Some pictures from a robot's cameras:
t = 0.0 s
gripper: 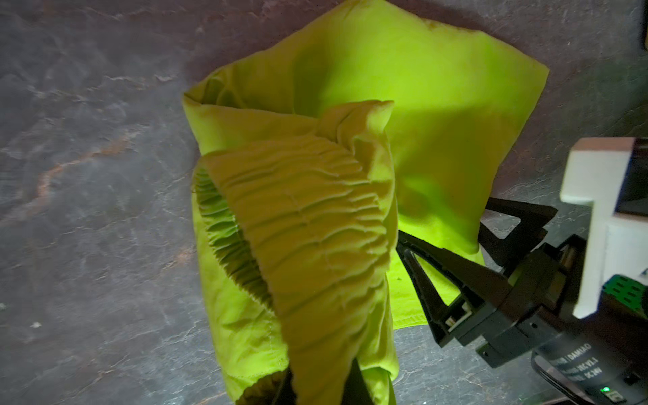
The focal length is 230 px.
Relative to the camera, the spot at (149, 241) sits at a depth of 8.1 inches.
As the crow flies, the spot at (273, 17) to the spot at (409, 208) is 7.4 inches.
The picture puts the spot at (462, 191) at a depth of 8.4 inches.
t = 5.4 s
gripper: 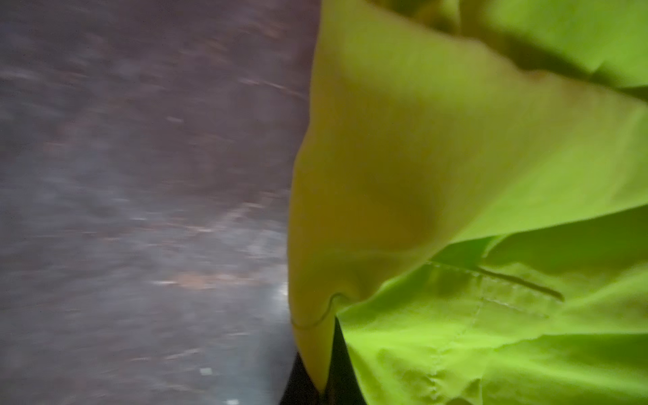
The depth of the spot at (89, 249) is 5.5 inches.
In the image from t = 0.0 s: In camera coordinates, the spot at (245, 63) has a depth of 6.7 inches.
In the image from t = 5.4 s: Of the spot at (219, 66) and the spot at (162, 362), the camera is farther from the spot at (162, 362).
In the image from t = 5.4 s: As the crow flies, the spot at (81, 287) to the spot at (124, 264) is 1.6 inches.
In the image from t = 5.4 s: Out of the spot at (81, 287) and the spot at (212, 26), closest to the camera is the spot at (212, 26).
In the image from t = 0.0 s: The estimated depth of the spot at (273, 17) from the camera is 6.9 inches.
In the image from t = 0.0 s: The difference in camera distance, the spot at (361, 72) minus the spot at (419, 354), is -4.9 inches.
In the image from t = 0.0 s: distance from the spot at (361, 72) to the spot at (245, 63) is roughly 3.5 inches
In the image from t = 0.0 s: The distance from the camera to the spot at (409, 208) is 8.5 inches.
